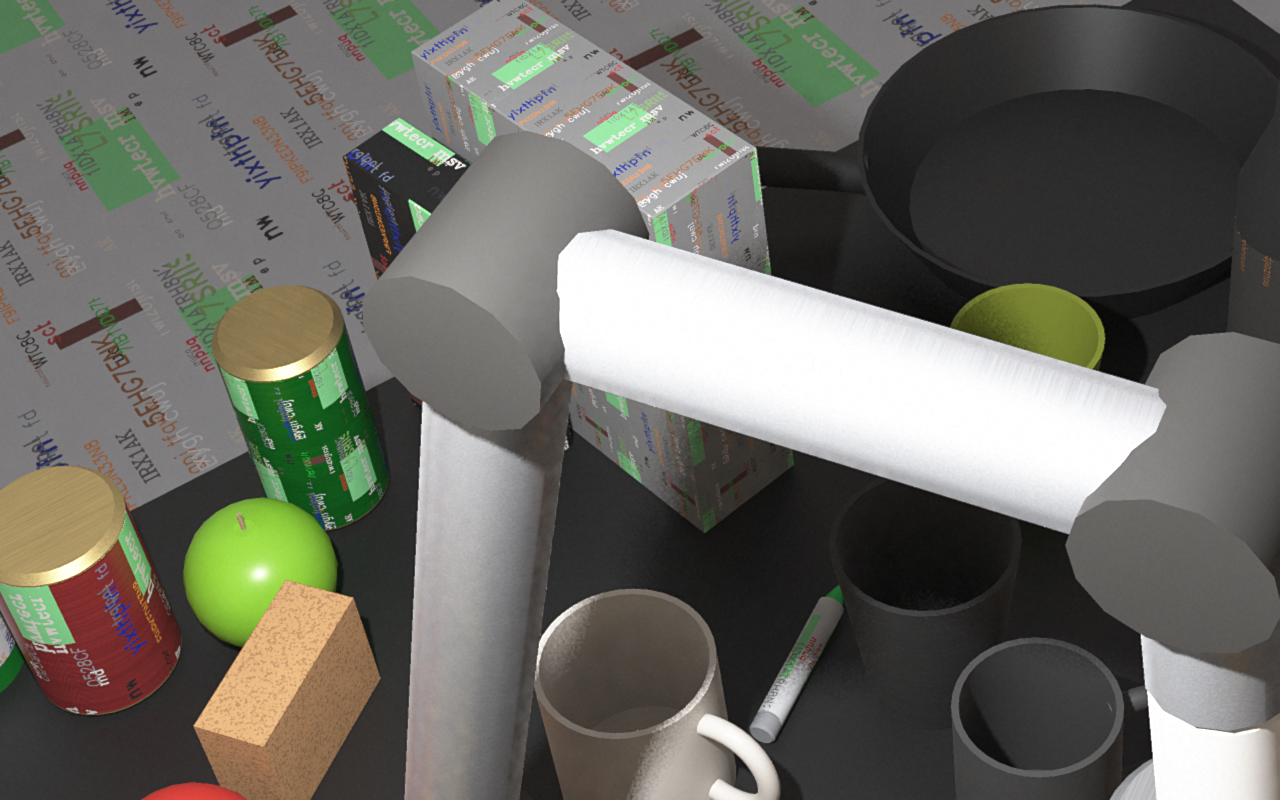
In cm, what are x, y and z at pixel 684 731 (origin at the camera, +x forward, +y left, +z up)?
(105.4, -1.9, -14.4)

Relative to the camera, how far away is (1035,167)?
4.530ft

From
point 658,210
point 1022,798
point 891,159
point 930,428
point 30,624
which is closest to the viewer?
point 930,428

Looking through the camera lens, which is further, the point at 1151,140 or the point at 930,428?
the point at 1151,140

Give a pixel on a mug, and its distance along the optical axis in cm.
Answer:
(1040,724), 108.2 cm

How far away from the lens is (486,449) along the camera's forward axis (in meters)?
0.726

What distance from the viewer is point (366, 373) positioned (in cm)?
254.2

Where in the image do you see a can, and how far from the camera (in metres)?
[83,591], 1.134 metres

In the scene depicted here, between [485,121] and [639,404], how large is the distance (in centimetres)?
16.0

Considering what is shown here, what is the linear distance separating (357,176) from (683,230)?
0.618ft

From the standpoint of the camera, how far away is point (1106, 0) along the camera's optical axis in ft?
9.201

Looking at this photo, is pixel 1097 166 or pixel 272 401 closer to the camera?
pixel 272 401

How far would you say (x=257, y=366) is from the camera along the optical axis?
3.872 feet

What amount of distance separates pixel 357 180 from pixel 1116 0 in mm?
1784

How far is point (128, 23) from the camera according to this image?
3.010 metres

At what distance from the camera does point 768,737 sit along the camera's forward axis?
113.5cm

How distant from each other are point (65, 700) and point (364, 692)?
5.84 inches

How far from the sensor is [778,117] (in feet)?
8.979

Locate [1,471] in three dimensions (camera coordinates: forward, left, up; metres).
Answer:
(2.511, 0.659, -0.074)
